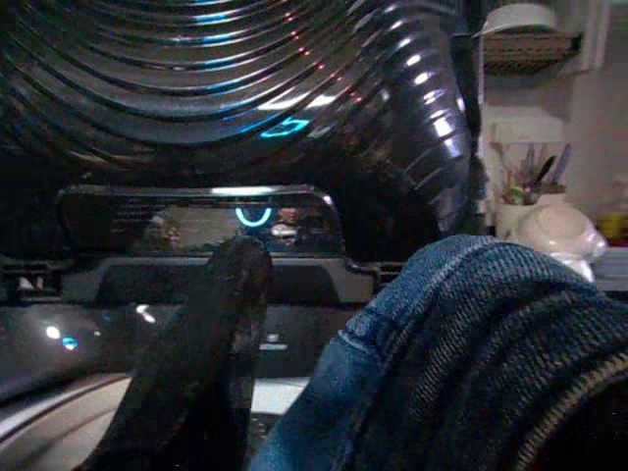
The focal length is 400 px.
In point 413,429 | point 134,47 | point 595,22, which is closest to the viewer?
point 413,429

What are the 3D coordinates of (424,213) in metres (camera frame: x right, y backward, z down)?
(0.092, -0.333, -0.014)

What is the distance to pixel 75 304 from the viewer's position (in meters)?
0.368

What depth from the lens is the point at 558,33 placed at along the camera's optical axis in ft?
3.527

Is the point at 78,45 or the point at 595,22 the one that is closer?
the point at 78,45

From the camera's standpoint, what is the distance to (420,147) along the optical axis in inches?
12.41

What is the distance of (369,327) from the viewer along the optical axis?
0.369 feet

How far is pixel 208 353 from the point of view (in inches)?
2.42

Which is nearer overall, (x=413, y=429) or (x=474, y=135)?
(x=413, y=429)

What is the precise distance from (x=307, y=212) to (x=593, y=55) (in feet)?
3.788

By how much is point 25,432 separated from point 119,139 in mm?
276

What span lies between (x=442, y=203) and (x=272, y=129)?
0.152 metres

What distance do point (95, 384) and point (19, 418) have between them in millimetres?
64

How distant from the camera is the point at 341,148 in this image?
1.037ft

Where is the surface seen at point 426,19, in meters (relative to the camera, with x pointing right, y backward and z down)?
(0.085, -0.299, -0.159)

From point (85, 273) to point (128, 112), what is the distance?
0.502ft

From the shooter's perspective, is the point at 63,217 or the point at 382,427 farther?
the point at 63,217

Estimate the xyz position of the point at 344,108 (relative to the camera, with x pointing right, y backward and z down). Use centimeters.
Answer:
(2.4, -30.9, -9.5)

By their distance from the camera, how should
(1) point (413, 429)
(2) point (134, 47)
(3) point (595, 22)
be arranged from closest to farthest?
(1) point (413, 429) → (2) point (134, 47) → (3) point (595, 22)

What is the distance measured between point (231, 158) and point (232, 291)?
262mm

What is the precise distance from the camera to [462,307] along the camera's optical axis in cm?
9.0

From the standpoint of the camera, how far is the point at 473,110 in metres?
0.316

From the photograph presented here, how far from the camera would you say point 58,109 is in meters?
0.314
